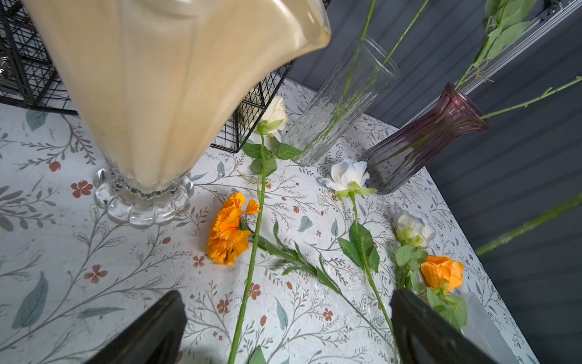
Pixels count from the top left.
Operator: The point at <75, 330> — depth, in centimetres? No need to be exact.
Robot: around 16 cm
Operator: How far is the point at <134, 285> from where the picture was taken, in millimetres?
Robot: around 190 mm
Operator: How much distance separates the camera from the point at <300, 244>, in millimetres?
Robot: around 308 mm
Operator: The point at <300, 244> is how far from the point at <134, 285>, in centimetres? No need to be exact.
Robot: around 19 cm
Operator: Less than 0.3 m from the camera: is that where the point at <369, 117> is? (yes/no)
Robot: no
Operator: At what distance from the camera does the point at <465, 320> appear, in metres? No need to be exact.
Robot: around 0.37 m
